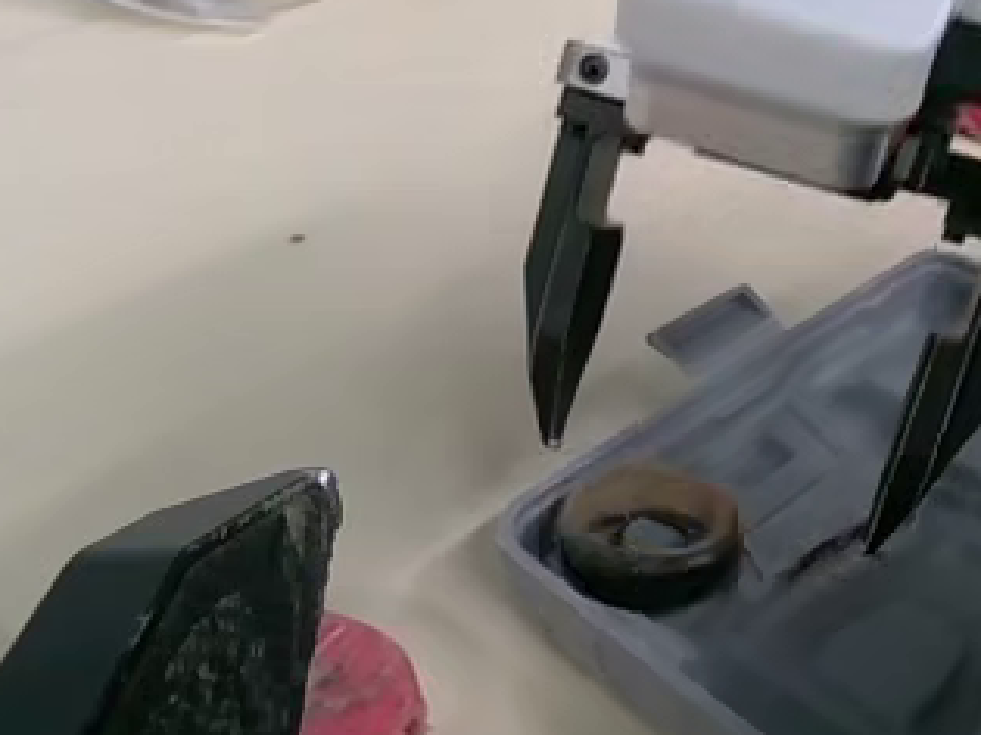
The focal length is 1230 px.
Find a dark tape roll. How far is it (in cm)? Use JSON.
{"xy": [649, 537], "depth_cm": 27.9}
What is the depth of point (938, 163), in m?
0.231
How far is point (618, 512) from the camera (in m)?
0.283
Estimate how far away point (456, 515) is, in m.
0.294
